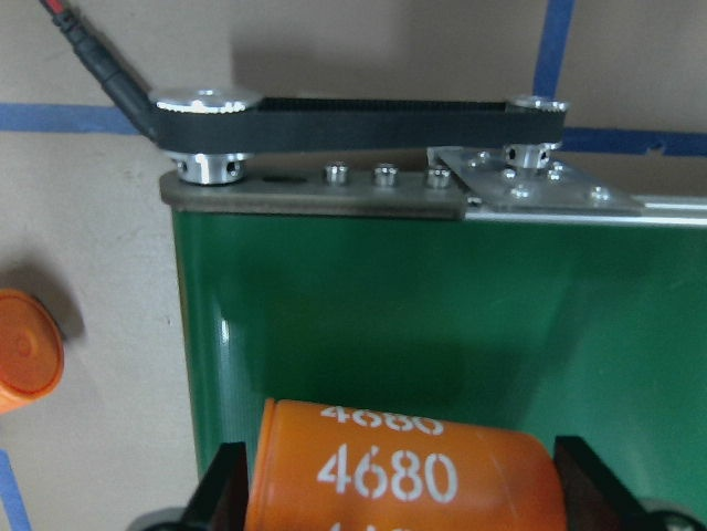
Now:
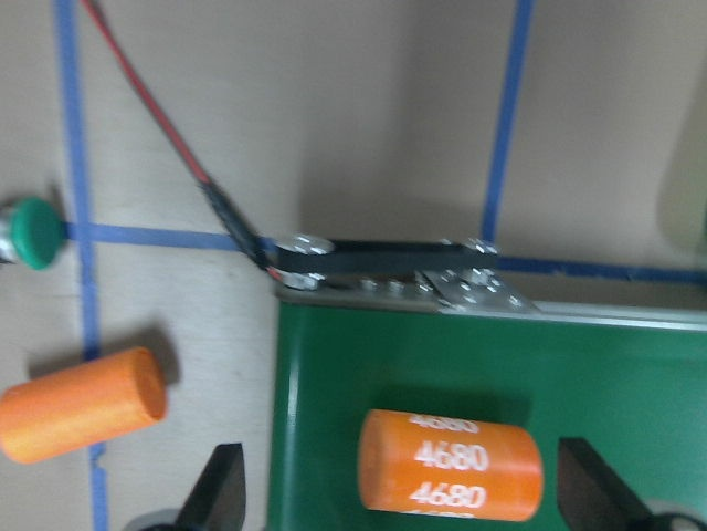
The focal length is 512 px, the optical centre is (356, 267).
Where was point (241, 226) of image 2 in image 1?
[133, 87]
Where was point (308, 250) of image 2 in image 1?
[211, 107]
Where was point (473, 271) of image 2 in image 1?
[524, 148]
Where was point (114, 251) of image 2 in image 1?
out of view
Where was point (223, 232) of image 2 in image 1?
[108, 102]
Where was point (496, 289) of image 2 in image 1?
[559, 176]
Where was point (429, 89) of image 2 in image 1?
out of view
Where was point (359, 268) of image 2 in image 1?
[313, 142]
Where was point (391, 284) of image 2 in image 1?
[378, 172]
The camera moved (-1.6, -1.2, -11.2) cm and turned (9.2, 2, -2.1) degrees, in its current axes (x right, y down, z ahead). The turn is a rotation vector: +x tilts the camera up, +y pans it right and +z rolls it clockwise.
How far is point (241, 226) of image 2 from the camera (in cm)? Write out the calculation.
In image 1: (133, 87)
Lens distortion: small
Without the rotation = (133, 87) rotated by (-9.2, -2, 2.1) degrees = (127, 165)
Disparity in x = 127 − 241 = -114 px
Pixels from centre = 127 − 356 = -229 px
Depth = (focal length × move right − pixels from centre × move ahead) / disparity = (512 × (-1.6) − (-229) × (-11.2)) / (-114) = (-819.2 − 2564.8) / (-114) = -3384 / (-114) = 29.7 cm
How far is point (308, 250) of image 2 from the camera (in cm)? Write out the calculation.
In image 1: (211, 107)
Lens distortion: small
Without the rotation = (211, 107) rotated by (-9.2, -2, 2.1) degrees = (202, 187)
Disparity in x = 202 − 308 = -106 px
Pixels from centre = 202 − 356 = -154 px
Depth = (focal length × move right − pixels from centre × move ahead) / disparity = (512 × (-1.6) − (-154) × (-11.2)) / (-106) = (-819.2 − 1724.8) / (-106) = -2544 / (-106) = 24.0 cm
